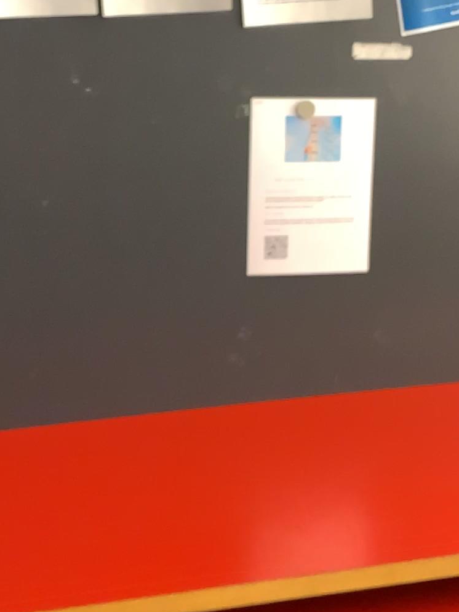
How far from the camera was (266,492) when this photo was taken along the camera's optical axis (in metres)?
1.45

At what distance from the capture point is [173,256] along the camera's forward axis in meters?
1.63

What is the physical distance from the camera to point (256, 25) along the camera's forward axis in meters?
1.53

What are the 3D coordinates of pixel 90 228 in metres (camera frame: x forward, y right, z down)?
(1.59, -0.22, -0.12)

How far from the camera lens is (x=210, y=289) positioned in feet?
5.44

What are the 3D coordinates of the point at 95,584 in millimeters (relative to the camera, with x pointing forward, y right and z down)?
(1270, -163, 338)

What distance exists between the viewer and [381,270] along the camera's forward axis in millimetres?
1699

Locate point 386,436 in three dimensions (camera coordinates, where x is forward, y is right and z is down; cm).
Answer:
(160, 25, 21)

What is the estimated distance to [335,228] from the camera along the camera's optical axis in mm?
1659

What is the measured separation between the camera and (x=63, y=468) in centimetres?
153

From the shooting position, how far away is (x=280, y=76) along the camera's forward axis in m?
1.58

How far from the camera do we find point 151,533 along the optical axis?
136cm
